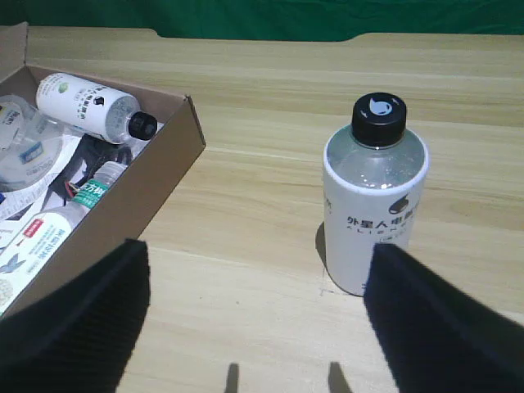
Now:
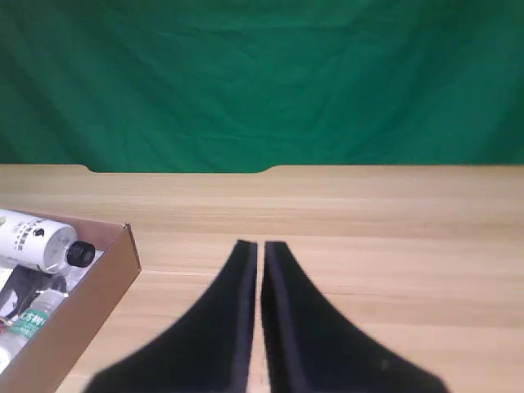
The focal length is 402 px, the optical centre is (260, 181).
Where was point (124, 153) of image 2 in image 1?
[196, 18]
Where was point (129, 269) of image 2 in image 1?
[192, 145]
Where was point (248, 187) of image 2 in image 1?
[328, 58]
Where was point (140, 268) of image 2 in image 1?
[204, 145]
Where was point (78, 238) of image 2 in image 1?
[140, 109]
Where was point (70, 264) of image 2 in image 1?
[131, 135]
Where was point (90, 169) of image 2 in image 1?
[159, 34]
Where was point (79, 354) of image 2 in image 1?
[144, 225]
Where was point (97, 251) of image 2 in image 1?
[159, 124]
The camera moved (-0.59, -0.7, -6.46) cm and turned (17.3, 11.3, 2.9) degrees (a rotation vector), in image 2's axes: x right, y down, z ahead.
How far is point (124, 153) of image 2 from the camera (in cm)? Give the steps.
Match in image 1: (196, 18)
Lens distortion: small
With the camera's turn undone = (196, 18) rotated by (-17.3, -11.3, -2.9) degrees = (113, 148)
Shift in x = 113 − 124 = -11 px
Pixels from centre = 113 − 260 = -147 px
Depth = (focal length × move right − pixels from centre × move ahead) / shift = (402 × (-0.59) − (-147) × (-6.46)) / (-11) = (-237.18 − 949.62) / (-11) = -1186.8 / (-11) = 107.9 cm
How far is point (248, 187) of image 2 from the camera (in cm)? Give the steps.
Match in image 1: (328, 58)
Lens distortion: small
With the camera's turn undone = (328, 58) rotated by (-17.3, -11.3, -2.9) degrees = (243, 183)
Shift in x = 243 − 248 = -5 px, too small to triangulate
Estimated depth ≈ 68.8 cm
